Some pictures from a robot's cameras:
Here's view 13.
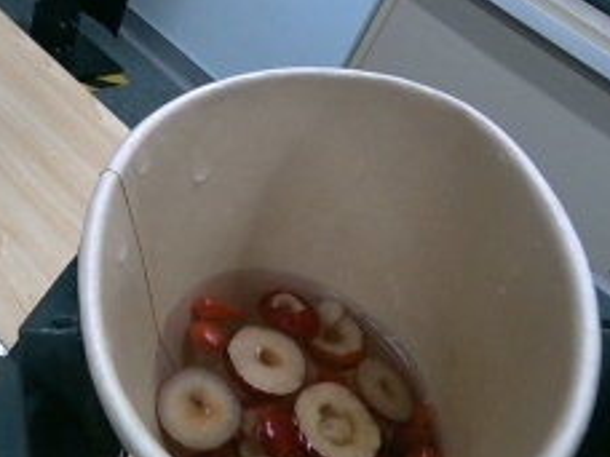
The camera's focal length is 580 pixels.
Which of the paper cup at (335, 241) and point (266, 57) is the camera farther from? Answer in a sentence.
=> Of the paper cup at (335, 241) and point (266, 57), the one with the larger depth is point (266, 57).
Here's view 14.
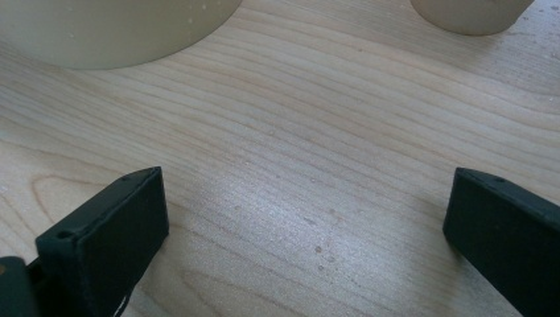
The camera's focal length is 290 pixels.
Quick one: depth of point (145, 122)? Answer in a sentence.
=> Point (145, 122) sits 4.6 in from the camera.
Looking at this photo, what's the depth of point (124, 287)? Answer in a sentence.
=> Along the camera's viewing axis, point (124, 287) is 2.6 in out.
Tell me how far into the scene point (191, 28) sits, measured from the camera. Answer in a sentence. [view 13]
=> The depth of point (191, 28) is 68.2 in.
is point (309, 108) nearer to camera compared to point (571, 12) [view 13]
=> Yes
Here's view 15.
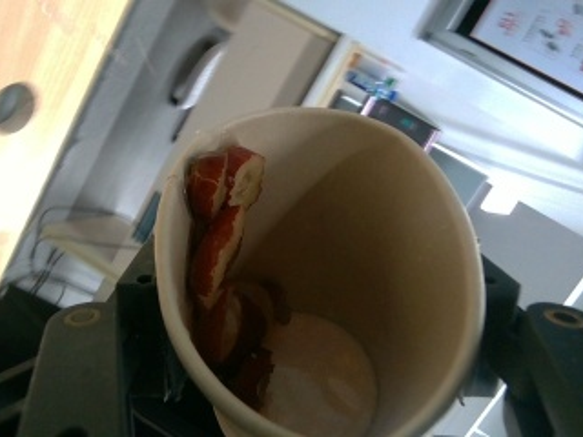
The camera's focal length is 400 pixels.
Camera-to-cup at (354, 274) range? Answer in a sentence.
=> In camera coordinates, the cup at (354, 274) has a depth of 5.3 in.
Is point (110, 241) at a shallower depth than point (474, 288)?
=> No
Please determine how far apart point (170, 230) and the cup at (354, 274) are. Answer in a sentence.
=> Measured point to point, point (170, 230) and the cup at (354, 274) are 3.0 in apart.
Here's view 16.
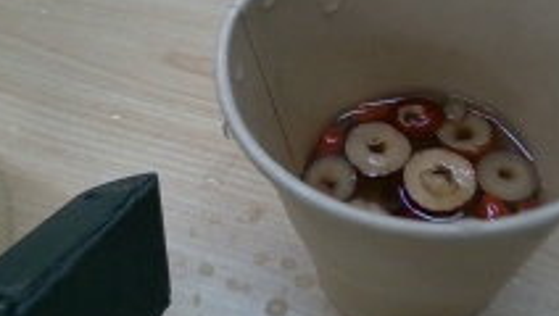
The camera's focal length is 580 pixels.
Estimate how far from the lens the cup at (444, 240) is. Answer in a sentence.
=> The cup at (444, 240) lies at roughly 3.2 in from the camera.
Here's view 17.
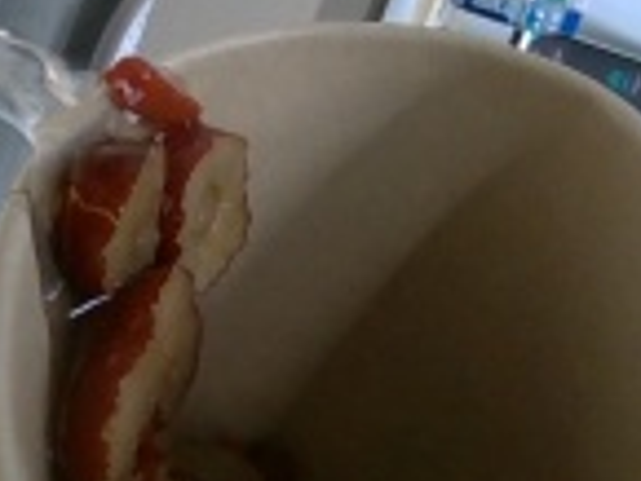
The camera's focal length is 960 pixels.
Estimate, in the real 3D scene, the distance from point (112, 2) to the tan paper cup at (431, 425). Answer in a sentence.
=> The estimated distance from the tan paper cup at (431, 425) to point (112, 2) is 80.9 in.
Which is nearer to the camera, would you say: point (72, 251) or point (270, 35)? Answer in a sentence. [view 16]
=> Comparing point (72, 251) with point (270, 35), the nearer to the camera is point (72, 251).
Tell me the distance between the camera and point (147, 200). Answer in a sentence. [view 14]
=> Relative to the camera, point (147, 200) sits at a depth of 2.9 in.
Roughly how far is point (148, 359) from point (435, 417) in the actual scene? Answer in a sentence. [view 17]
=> The direct distance between point (148, 359) and point (435, 417) works out to 2.5 in.
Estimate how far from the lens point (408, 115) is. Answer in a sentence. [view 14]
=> Point (408, 115) has a depth from the camera of 4.6 in.
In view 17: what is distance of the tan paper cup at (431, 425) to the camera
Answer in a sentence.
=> The tan paper cup at (431, 425) lies at roughly 5.5 in from the camera.
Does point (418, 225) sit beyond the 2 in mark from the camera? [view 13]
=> Yes
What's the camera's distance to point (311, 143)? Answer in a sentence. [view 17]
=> Point (311, 143) is at a depth of 4.3 in.
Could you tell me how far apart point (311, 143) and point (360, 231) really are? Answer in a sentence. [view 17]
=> The segment joining point (311, 143) and point (360, 231) has a length of 0.7 in.
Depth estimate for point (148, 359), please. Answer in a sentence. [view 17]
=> The distance from the camera to point (148, 359) is 3.4 in.
